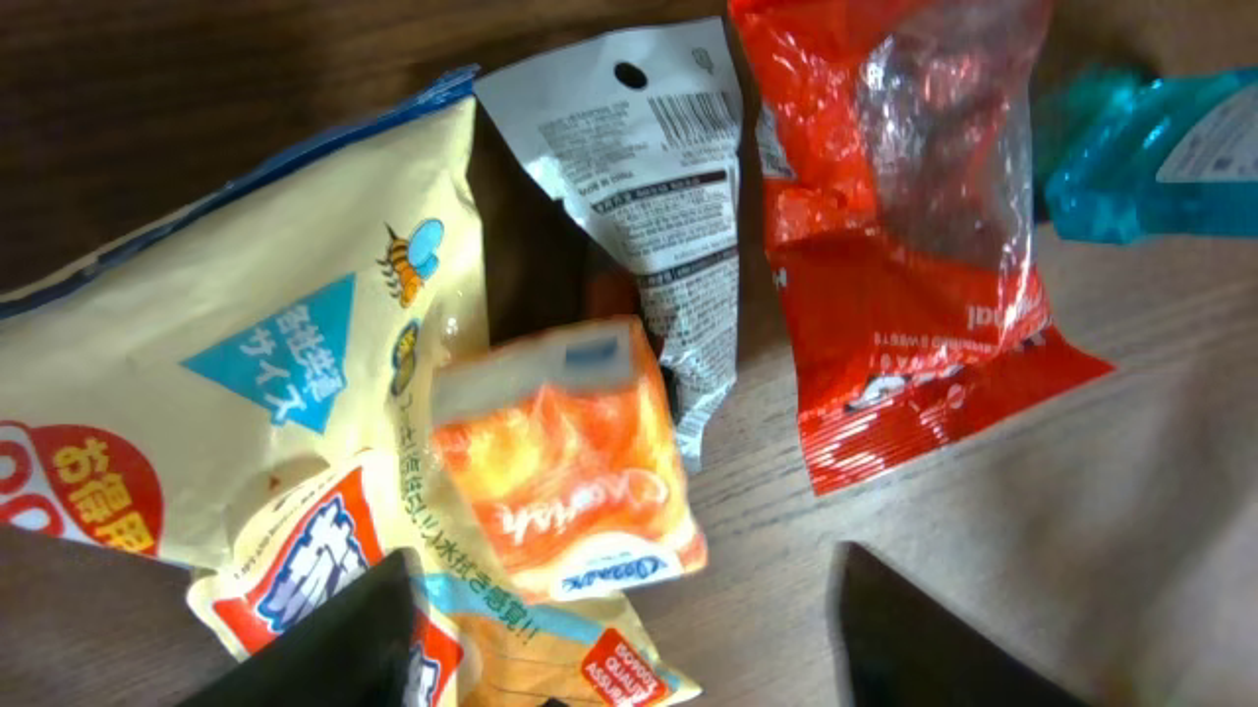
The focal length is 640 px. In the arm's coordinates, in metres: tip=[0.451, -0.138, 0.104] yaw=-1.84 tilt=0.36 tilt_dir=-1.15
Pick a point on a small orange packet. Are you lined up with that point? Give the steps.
Small orange packet: at (553, 421)
Where the gripper would land: (560, 449)
Gap right in the picture ≈ -0.001 m
Gap up in the picture ≈ 0.008 m
Picture right, in the arm's axes = (cos(yaw), sin(yaw)) = (cos(-1.84), sin(-1.84)) = (-0.266, -0.964)
Picture up, in the arm's axes = (-sin(yaw), cos(yaw)) = (0.964, -0.266)
Move = gap right · picture right + gap up · picture up = -0.001 · (-0.266, -0.964) + 0.008 · (0.964, -0.266) = (0.008, -0.001) m
Target = tip + move = (0.451, -0.138) + (0.008, -0.001) = (0.459, -0.139) m
Distance to move = √(0.008² + (-0.001)²) = 0.008 m
Lined up (within 0.02 m)? 0.008 < 0.02, so yes
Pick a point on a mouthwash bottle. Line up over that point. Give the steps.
Mouthwash bottle: at (1154, 175)
Where the gripper would land: (560, 449)
Gap right in the picture ≈ 0.201 m
Gap up in the picture ≈ 0.067 m
Picture right, in the arm's axes = (cos(yaw), sin(yaw)) = (cos(-1.84), sin(-1.84)) = (-0.266, -0.964)
Picture up, in the arm's axes = (-sin(yaw), cos(yaw)) = (0.964, -0.266)
Move = gap right · picture right + gap up · picture up = 0.201 · (-0.266, -0.964) + 0.067 · (0.964, -0.266) = (0.011, -0.212) m
Target = tip + move = (0.451, -0.138) + (0.011, -0.212) = (0.462, -0.350) m
Distance to move = √(0.011² + (-0.212)²) = 0.212 m
Lined up already (within 0.02 m)? 0.212 ≥ 0.02, so no
